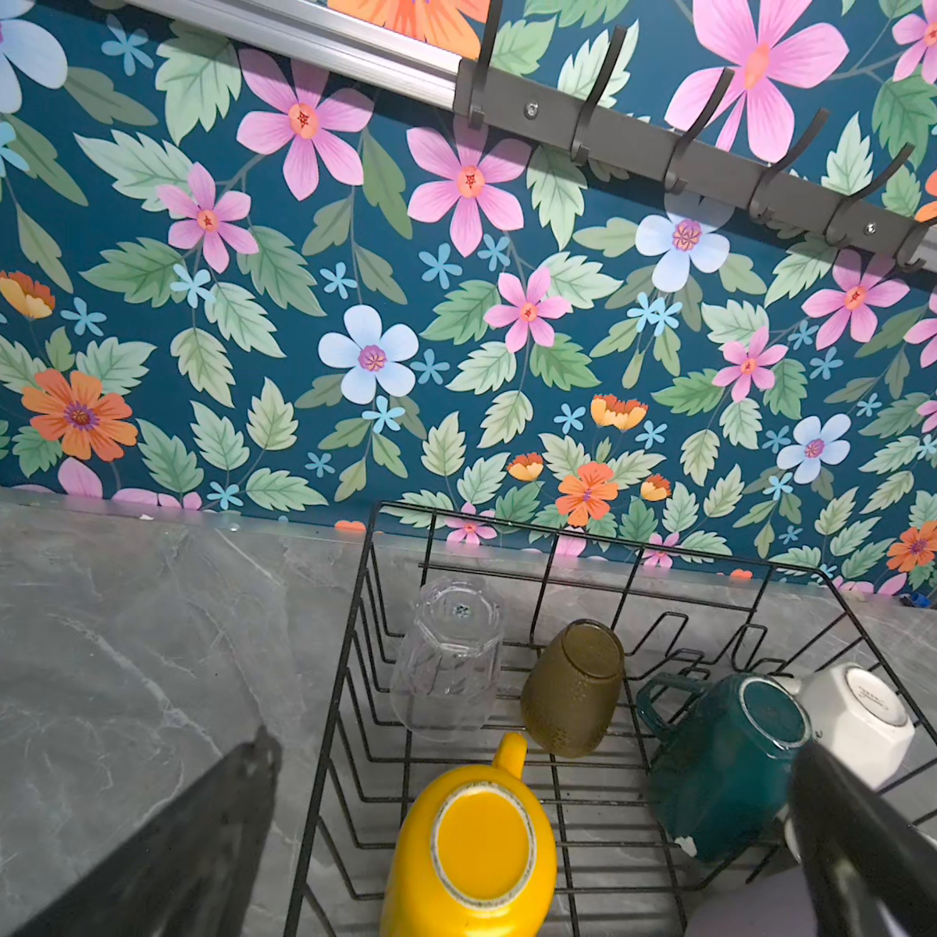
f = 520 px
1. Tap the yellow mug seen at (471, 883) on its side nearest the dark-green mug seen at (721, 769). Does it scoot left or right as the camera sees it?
left
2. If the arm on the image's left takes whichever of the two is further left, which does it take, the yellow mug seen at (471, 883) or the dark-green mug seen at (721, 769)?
the yellow mug
